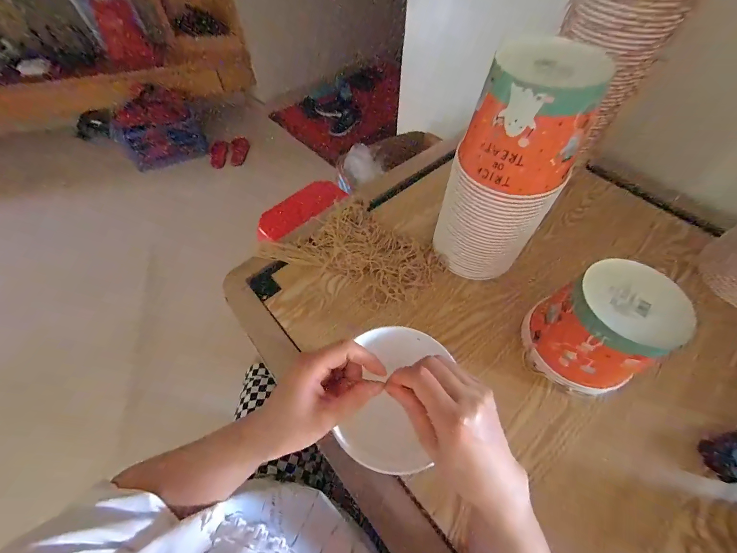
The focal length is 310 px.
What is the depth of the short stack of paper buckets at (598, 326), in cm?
46.0
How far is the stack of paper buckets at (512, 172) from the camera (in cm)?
48.9
